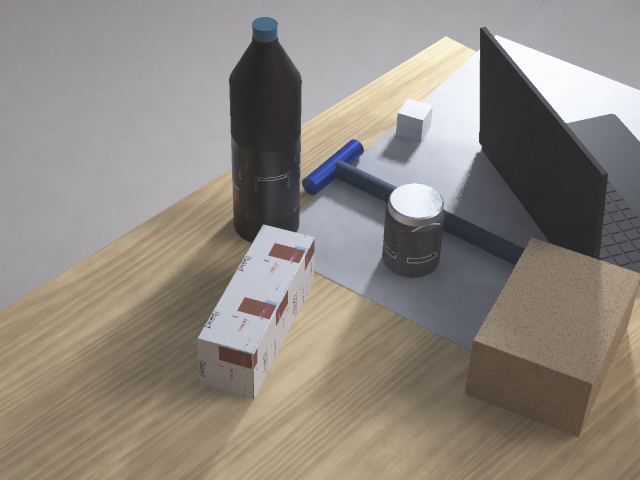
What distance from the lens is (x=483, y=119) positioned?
174.4cm

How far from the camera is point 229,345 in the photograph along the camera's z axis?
1396 mm

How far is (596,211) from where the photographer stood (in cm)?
147.3

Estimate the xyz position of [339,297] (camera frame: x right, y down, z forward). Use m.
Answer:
(0.024, 0.072, 1.566)

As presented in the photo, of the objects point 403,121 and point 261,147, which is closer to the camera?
point 261,147

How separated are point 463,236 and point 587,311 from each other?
0.830ft

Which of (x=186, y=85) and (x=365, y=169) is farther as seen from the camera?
(x=186, y=85)

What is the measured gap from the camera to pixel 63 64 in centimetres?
321.8

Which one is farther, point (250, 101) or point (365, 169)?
point (365, 169)

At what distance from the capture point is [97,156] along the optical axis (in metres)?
2.943

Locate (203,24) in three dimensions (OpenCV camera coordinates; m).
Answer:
(-0.315, -0.583, 3.372)

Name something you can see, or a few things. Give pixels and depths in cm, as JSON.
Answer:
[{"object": "laptop", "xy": [561, 163], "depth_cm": 152.9}, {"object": "box", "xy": [256, 311], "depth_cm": 143.6}]

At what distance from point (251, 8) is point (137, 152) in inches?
27.13

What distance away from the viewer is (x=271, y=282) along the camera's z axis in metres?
1.471

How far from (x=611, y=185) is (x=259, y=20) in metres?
0.569

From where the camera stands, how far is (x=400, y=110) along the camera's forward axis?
179.2cm

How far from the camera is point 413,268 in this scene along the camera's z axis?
61.99 inches

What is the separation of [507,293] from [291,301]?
25.7 cm
